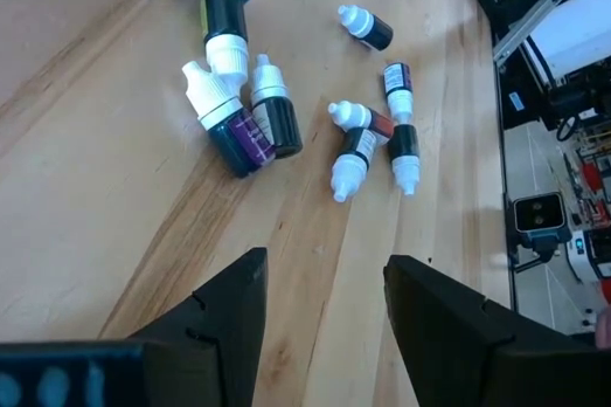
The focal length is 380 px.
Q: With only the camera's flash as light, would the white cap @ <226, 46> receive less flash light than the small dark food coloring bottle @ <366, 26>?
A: No
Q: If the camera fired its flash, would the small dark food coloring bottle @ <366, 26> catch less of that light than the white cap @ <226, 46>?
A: Yes
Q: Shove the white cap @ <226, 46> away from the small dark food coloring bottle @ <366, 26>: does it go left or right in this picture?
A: Left
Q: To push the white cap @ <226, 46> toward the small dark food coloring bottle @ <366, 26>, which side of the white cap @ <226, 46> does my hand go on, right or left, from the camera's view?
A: Left
